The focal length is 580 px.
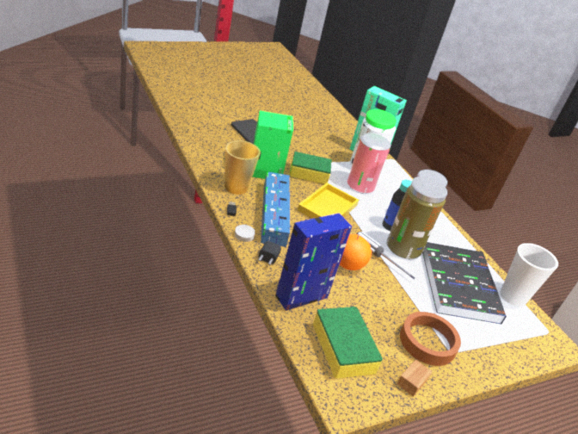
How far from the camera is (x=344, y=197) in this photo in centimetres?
127.0

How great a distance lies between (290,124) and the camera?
1.226 metres

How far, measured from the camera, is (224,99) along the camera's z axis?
5.062 feet

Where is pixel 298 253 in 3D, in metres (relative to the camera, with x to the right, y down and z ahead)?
(0.015, 0.057, 0.908)

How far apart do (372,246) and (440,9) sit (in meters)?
1.669

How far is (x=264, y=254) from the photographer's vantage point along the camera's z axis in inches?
41.50

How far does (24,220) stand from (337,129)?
1485mm

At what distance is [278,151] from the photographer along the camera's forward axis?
4.055 feet

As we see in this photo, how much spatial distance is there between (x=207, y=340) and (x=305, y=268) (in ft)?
4.005

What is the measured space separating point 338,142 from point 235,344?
92.8cm

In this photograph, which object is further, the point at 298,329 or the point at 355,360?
the point at 298,329

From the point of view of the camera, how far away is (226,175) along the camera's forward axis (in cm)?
119.5

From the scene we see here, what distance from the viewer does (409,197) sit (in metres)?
1.083

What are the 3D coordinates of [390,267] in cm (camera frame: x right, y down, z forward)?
(19.3, 9.6, 112.2)

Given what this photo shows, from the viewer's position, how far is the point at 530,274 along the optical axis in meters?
1.051

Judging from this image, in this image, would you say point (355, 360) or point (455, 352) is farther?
point (455, 352)

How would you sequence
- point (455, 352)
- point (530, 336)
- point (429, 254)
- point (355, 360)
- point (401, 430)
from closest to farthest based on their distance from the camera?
point (355, 360) < point (455, 352) < point (530, 336) < point (429, 254) < point (401, 430)

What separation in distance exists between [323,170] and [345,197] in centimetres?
7.9

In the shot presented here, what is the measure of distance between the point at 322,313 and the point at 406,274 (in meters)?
0.236

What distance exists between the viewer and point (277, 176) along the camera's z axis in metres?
1.232

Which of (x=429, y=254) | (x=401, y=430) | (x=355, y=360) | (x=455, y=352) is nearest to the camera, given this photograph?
(x=355, y=360)

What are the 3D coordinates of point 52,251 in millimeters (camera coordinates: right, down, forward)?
(-934, 134, 2240)

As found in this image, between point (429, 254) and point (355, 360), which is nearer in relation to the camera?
point (355, 360)
